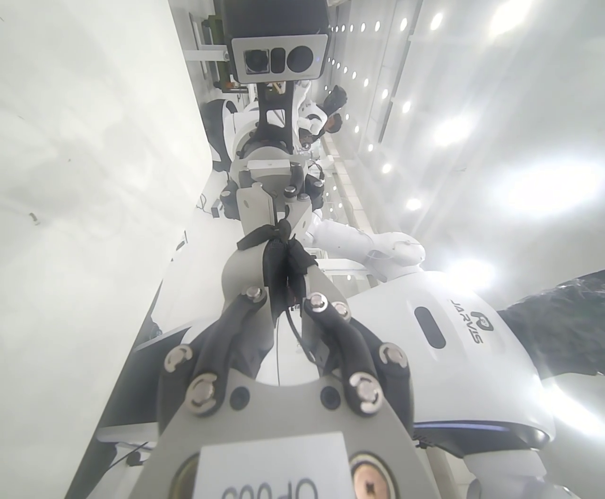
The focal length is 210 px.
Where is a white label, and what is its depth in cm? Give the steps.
Location: (309, 467)
Opposite edges: (198, 465), (349, 465)
Size in pixels = 349 - 198 = 151 px
Physical size ~ 3.2 cm
Distance = focal length * physical size / size in pixels = 210 * 3.2 / 151 = 4.5 cm
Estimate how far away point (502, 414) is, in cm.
28.7
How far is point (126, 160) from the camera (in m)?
0.320
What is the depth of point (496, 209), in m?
3.149
